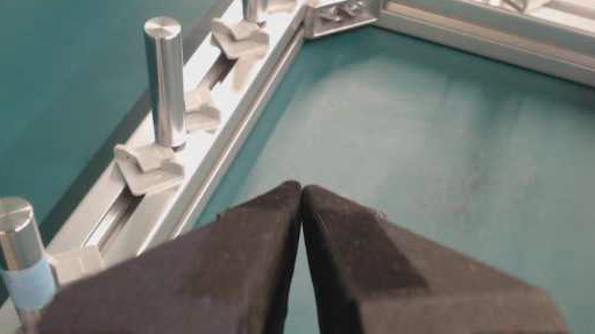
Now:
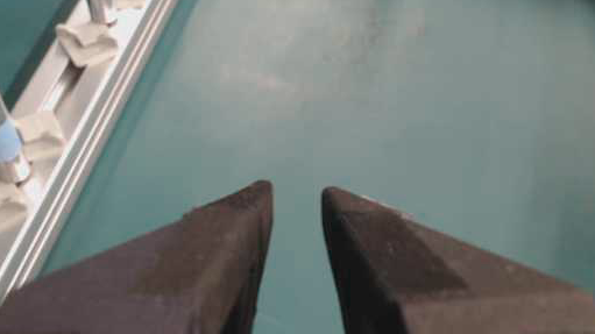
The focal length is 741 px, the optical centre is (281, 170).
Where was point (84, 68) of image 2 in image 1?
[142, 197]
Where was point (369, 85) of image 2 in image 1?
[474, 241]
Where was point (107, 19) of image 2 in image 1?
[175, 141]
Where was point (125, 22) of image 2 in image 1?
[194, 147]
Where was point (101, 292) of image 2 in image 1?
on the gripper
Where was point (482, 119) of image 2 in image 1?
out of view
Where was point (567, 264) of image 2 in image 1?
out of view
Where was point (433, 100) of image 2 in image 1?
[552, 265]
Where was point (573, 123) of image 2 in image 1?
out of view
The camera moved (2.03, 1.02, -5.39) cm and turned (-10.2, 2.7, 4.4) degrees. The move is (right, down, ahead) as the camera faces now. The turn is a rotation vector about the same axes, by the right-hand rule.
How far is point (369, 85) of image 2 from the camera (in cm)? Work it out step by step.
Same point in image 1: (474, 241)
Lens distortion: small
Without the rotation = (474, 241) rotated by (10.2, -2.7, -4.4) degrees = (437, 95)
Shift in x = 437 - 369 = 68 px
Pixels from centre = 437 - 281 = 156 px
Depth = (focal length * move right - pixels from centre * move ahead) / shift = (741 * 2.03 - 156 * (-5.39)) / 68 = (1504.23 - (-840.84)) / 68 = 2345.07 / 68 = 34.5 cm
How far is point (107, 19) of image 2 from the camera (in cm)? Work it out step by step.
Same point in image 1: (175, 141)
Lens distortion: small
Without the rotation = (175, 141) rotated by (10.2, -2.7, -4.4) degrees = (129, 16)
Shift in x = 129 - 107 = 22 px
Pixels from centre = 129 - 281 = -152 px
Depth = (focal length * move right - pixels from centre * move ahead) / shift = (741 * 2.03 - (-152) * (-5.39)) / 22 = (1504.23 - 819.28) / 22 = 684.95 / 22 = 31.1 cm
